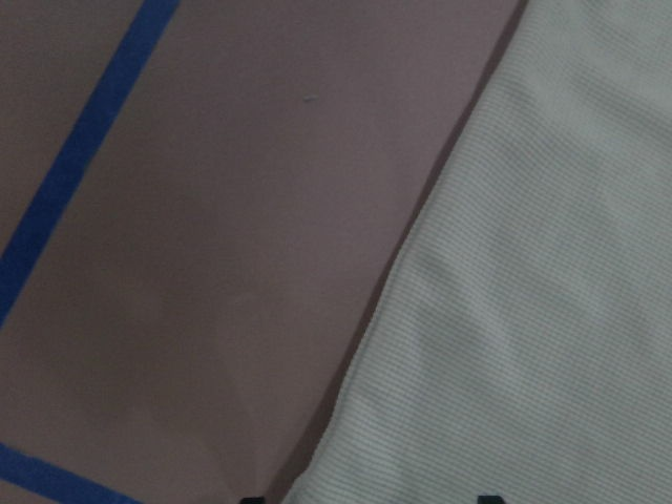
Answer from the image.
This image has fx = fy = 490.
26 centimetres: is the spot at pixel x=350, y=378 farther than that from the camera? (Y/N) N
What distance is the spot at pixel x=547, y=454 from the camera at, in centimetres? Roughly 17.0 centimetres
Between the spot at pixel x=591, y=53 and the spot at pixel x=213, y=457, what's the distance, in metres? Roughly 0.195 metres
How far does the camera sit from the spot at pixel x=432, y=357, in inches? Roughly 6.5 inches
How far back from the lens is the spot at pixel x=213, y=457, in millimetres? Roughly 156 millimetres
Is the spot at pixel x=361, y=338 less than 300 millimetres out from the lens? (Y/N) Y
